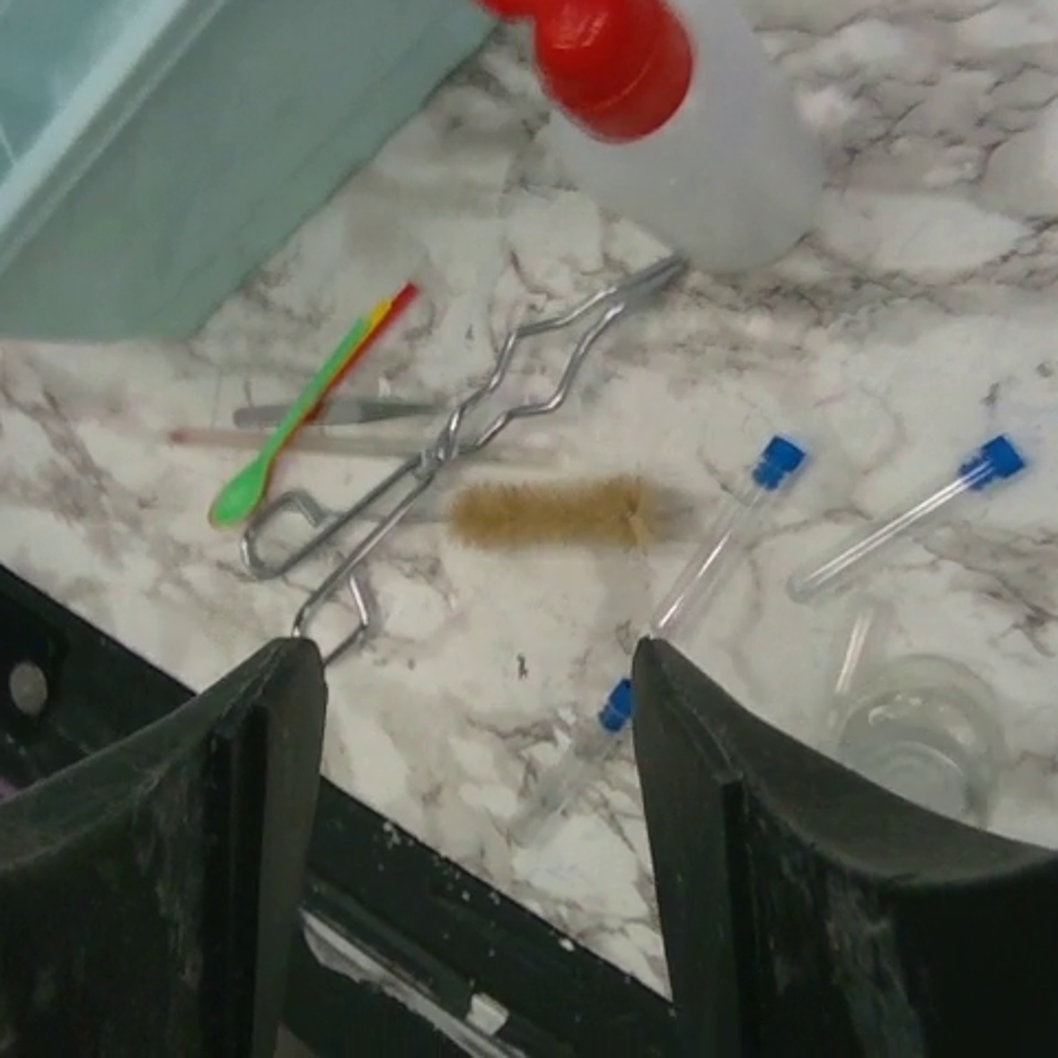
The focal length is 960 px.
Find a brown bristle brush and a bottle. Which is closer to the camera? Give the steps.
Brown bristle brush: pixel (609, 512), depth ≈ 35.9 cm
Bottle: pixel (686, 148), depth ≈ 23.6 cm
Comparison: 23.6 < 35.9
Closer to the camera: bottle
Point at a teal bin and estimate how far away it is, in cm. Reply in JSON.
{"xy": [51, 159], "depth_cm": 28.5}
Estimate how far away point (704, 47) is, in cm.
22.7
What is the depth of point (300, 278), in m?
0.425
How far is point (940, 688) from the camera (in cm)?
31.2
